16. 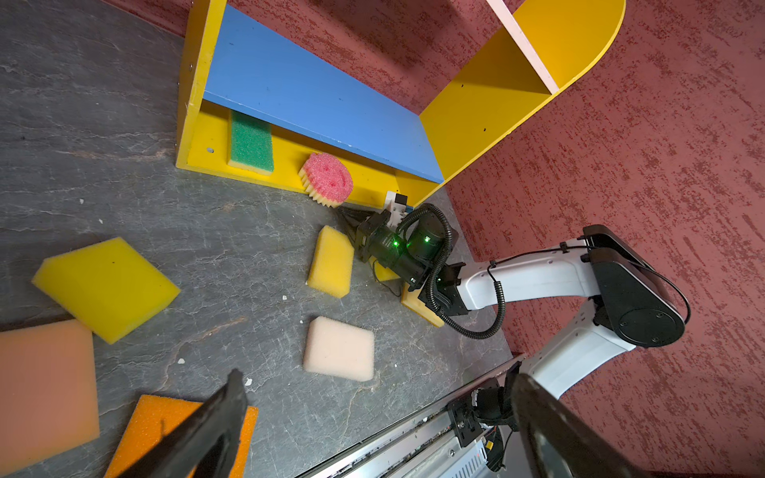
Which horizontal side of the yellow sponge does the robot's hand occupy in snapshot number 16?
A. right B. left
A. right
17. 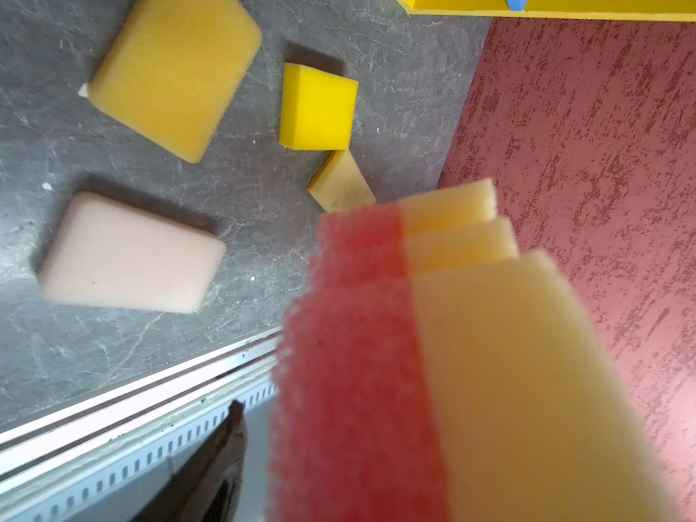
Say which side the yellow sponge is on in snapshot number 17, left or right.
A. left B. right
A. left
